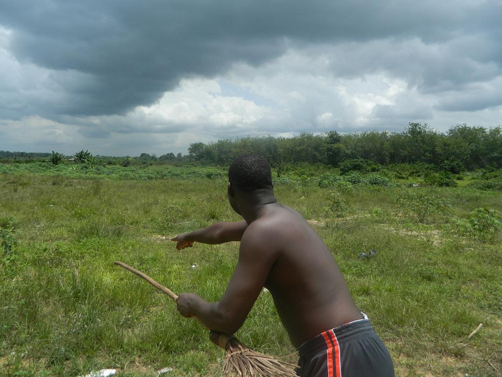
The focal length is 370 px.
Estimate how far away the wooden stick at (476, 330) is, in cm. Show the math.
Opposite edges: (482, 323), (467, 338)
Actual size: about 19.8 cm
Size in pixels = sqrt((482 - 467)^2 + (338 - 323)^2) = 21 px
Distance = focal length * actual size / size in pixels = 370 * 19.8 / 21 = 348.9 cm
